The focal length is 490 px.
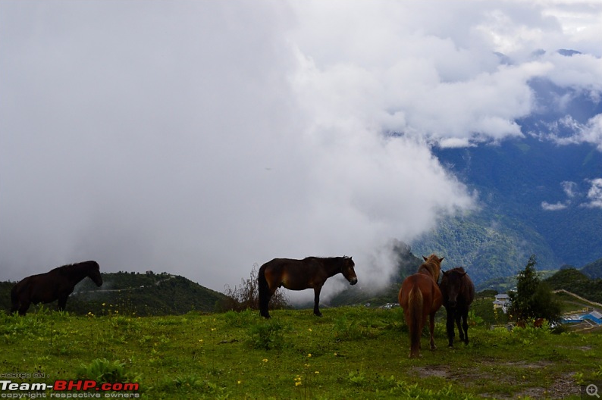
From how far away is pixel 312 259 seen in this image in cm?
2164

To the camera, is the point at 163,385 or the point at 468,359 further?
the point at 468,359

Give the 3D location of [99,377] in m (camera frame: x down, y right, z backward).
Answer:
(3.34, -3.78, -9.13)

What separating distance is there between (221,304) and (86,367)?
2120cm

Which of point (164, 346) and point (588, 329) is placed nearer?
point (164, 346)

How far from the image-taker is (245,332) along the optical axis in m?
16.4

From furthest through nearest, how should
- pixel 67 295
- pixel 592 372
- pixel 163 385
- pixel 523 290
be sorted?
pixel 523 290 → pixel 67 295 → pixel 592 372 → pixel 163 385

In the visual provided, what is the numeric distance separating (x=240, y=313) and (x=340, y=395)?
33.3 feet

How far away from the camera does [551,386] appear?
11052 mm

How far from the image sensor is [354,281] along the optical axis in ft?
73.1

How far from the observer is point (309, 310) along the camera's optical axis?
72.8ft

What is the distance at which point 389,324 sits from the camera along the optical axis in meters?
17.2

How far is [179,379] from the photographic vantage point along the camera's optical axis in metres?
9.80

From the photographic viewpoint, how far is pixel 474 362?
13.4 meters

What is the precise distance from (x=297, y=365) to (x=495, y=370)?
16.6ft

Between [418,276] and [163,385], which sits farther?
[418,276]

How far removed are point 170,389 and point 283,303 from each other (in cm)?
1685

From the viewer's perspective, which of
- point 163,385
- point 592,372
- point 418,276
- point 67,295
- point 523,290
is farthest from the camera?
point 523,290

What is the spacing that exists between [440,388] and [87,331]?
35.0 feet

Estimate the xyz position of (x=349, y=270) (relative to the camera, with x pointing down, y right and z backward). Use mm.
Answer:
(3270, 2247, -22366)

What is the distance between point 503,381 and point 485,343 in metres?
4.23

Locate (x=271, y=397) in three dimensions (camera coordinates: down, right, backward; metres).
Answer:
(3.92, -0.58, -9.64)

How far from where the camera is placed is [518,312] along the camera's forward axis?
115 feet
